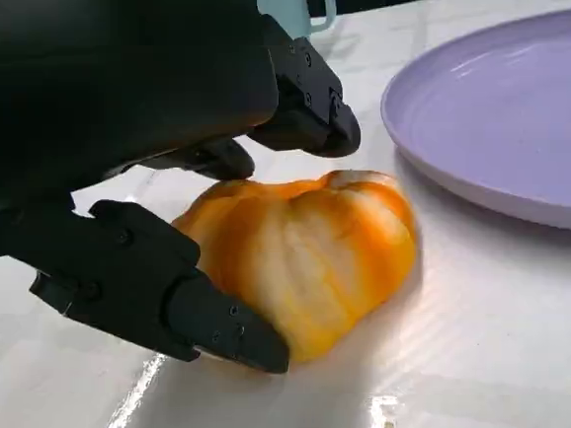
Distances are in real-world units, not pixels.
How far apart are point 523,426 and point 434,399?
24mm

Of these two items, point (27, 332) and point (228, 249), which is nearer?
point (228, 249)

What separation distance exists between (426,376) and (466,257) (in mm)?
53

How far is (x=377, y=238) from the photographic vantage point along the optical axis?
0.14m

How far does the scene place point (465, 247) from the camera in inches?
6.16

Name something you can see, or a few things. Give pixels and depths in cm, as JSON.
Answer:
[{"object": "bread", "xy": [304, 253], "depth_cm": 13.2}]

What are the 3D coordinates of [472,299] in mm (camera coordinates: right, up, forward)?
(67, -31, 139)

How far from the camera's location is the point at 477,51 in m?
0.26

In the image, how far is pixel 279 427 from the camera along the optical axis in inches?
4.91

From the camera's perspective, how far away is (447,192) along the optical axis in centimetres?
18.4

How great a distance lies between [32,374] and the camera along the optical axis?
17.2cm

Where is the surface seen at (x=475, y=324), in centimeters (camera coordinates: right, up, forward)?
(6.5, -3.8, 13.1)

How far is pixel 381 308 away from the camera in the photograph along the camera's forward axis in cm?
14.8

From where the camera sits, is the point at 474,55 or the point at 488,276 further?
the point at 474,55

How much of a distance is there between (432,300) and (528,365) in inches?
1.42

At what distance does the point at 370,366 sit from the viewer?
13.1 cm

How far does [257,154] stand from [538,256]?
176mm

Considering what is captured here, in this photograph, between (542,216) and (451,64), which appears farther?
(451,64)
